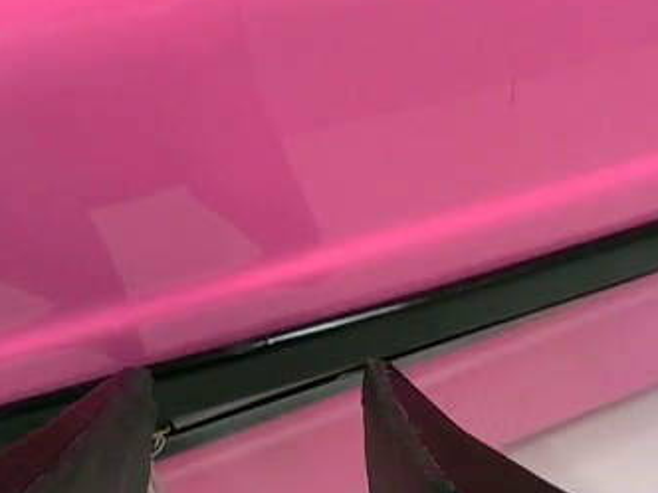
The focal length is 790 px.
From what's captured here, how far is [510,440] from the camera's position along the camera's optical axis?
26.2cm

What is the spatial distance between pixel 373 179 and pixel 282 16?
39mm

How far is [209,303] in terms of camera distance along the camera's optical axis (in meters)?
0.153

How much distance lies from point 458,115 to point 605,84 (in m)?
0.033

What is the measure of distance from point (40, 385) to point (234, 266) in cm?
4.5

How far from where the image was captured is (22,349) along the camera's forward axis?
0.475 feet

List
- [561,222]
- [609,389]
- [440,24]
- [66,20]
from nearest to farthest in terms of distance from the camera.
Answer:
[66,20] → [440,24] → [561,222] → [609,389]

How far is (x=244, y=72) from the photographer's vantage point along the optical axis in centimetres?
12.9

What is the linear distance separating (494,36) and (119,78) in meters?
0.066

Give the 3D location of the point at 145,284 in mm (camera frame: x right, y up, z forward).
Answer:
(-35, -7, 148)

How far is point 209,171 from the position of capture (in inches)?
5.41

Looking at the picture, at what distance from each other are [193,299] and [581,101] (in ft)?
0.284

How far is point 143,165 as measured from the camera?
0.132m

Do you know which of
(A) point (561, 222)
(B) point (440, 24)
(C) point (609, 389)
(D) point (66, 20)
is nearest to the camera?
(D) point (66, 20)

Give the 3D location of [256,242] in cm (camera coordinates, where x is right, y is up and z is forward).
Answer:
(-1.4, 0.1, 15.1)

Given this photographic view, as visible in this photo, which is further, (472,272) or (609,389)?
(609,389)

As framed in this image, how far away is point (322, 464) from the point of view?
0.732ft

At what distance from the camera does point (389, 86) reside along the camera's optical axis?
0.141m

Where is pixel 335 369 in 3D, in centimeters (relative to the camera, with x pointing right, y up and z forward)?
(0.1, -2.8, 17.5)

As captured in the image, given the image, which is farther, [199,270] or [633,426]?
[633,426]

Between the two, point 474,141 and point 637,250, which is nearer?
point 474,141

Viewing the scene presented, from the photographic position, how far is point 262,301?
0.158 m

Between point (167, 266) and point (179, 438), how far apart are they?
0.055m
